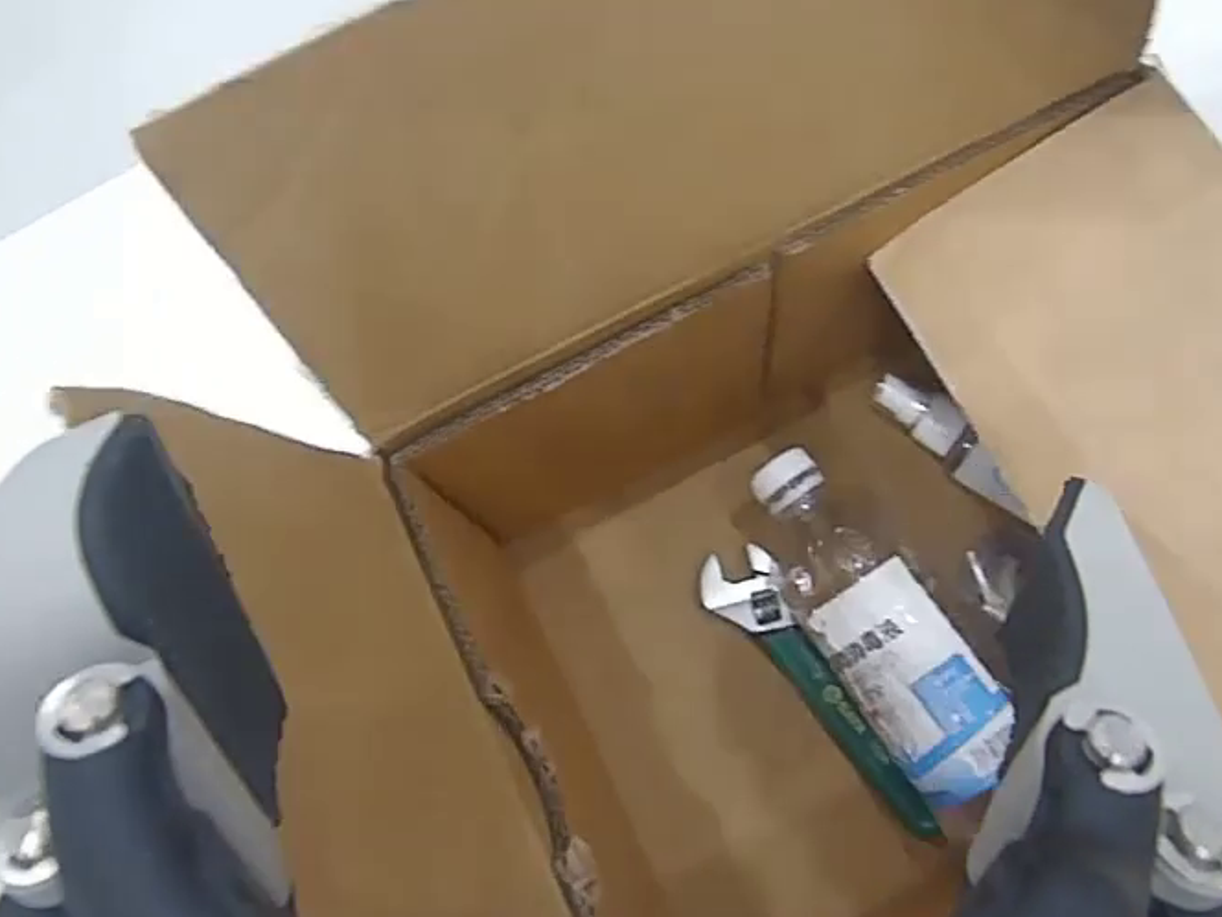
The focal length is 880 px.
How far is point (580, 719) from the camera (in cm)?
40.4
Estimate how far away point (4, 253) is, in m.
0.534
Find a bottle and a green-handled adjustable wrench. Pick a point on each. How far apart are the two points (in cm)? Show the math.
Bottle: at (862, 601), depth ≈ 35.7 cm
Green-handled adjustable wrench: at (748, 601), depth ≈ 40.4 cm
Difference in the image plane ≈ 4.0 cm
Depth difference = 40.4 − 35.7 = 4.7 cm
Straight-line distance = √(difference in the image plane² + depth difference²) = √(4.0² + 4.7²) = 6.2 cm
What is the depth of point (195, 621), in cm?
9.8
